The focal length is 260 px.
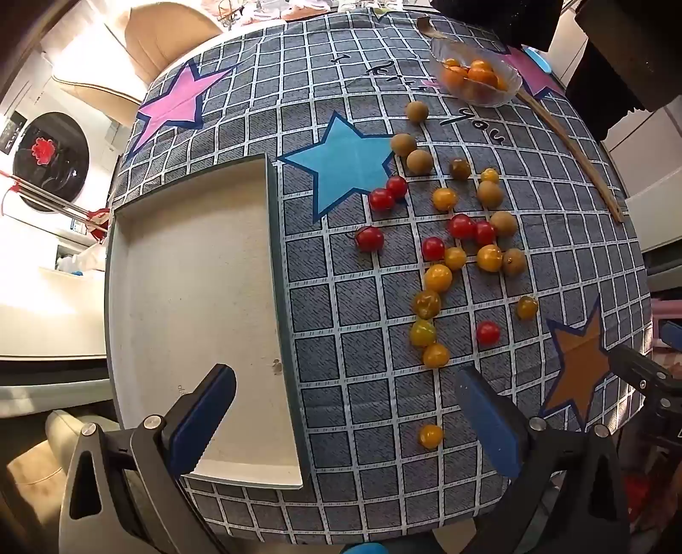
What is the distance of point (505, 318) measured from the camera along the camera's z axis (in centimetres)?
21.1

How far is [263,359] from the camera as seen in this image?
0.218 m

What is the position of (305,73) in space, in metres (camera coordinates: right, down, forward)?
(-0.052, -0.298, 0.267)

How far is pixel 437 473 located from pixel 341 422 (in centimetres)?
11.0

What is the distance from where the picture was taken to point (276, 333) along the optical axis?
0.221 m

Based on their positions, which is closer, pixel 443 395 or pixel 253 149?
pixel 443 395

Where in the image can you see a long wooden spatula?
[567,141]

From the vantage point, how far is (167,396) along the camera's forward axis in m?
0.215

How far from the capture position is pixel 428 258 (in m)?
0.215

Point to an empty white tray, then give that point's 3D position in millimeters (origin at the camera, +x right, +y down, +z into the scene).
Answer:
[192,307], at (-147, 16, 227)

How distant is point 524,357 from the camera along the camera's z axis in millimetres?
204

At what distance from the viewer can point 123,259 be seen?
0.792 ft

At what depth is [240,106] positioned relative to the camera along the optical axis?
263 mm

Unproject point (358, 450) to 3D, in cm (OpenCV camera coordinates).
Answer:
(1.3, 14.2, 20.4)

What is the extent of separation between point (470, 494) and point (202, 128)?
530 mm

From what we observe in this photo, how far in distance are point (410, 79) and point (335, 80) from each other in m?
0.099

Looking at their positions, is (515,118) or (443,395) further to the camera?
(515,118)

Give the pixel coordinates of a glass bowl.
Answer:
(475, 76)

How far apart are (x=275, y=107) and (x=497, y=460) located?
355mm
